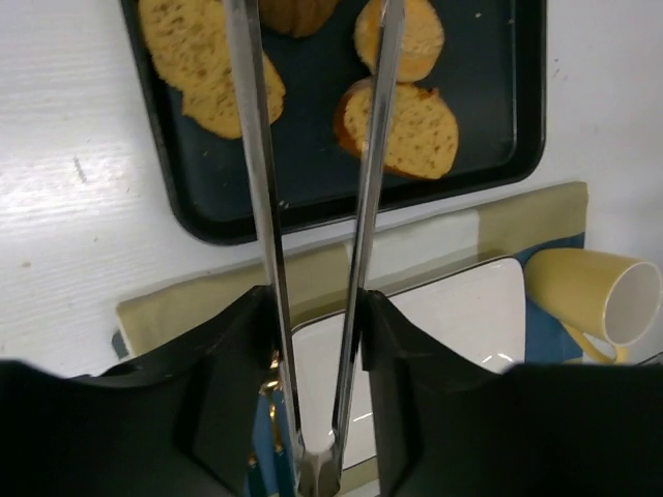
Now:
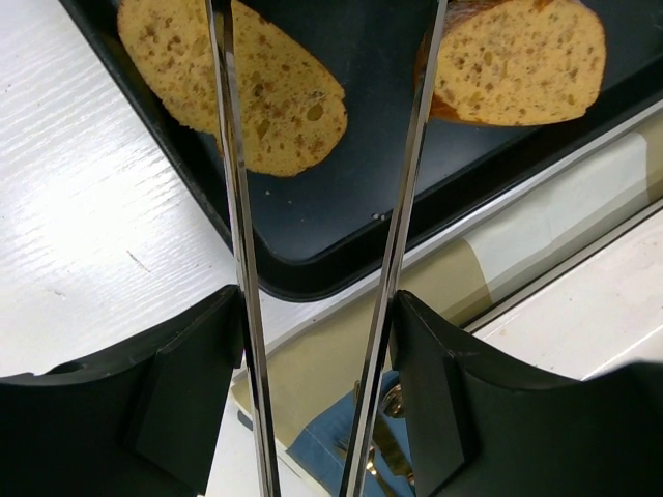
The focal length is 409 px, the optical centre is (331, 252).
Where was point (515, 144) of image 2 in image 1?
[393, 187]
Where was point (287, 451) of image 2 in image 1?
hidden
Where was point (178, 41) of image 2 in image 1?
[181, 21]
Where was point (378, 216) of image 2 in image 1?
[283, 203]
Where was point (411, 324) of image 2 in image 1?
on the gripper
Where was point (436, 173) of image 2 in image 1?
[334, 188]
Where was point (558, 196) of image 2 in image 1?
[416, 234]
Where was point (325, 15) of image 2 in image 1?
[285, 51]
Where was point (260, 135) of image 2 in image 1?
[218, 101]
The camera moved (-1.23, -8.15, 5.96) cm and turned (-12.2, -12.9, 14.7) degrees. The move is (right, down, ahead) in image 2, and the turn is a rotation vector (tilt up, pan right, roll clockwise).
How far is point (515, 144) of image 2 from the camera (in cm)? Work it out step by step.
In image 1: (393, 187)
Lens distortion: small
With the camera's turn undone = (393, 187) rotated by (12.2, 12.9, -14.7) degrees = (465, 58)
Parallax in y = 58 - 144 = -86 px
Pixels from centre = 58 - 252 = -194 px
Depth = (focal length · move down - pixels from centre · move ahead) / parallax = (409 · (-8.15) - (-194) · 5.96) / (-86) = (-3333.35 - (-1156.24)) / (-86) = -2177.11 / (-86) = 25.3 cm
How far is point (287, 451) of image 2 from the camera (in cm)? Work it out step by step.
In image 1: hidden, so can't triangulate
Depth by eye ≈ 28.3 cm
